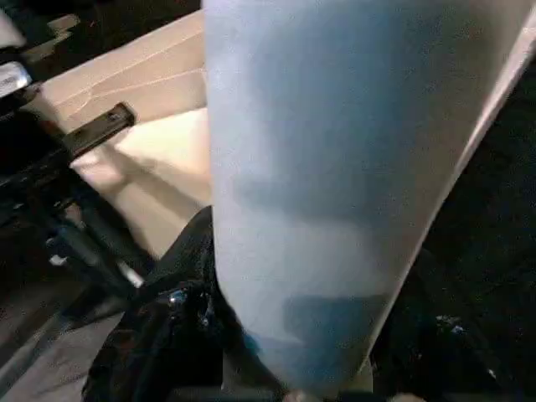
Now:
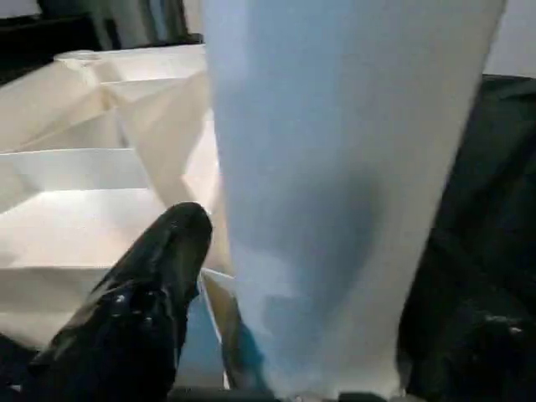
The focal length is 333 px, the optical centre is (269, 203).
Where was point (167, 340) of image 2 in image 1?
on the gripper
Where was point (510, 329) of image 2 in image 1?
on the gripper
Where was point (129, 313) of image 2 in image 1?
on the gripper
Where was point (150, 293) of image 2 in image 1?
on the gripper
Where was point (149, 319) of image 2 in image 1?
on the gripper
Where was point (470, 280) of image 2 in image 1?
on the gripper
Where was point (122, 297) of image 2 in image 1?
on the gripper
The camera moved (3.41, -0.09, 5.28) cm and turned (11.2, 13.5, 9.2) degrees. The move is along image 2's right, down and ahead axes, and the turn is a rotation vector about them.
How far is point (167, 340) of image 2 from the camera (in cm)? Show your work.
Same point in image 1: it moves with the camera, so can't triangulate
Estimated depth ~ 6.3 cm
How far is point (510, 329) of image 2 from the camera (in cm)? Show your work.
Same point in image 1: it moves with the camera, so can't triangulate
Estimated depth ~ 5.6 cm
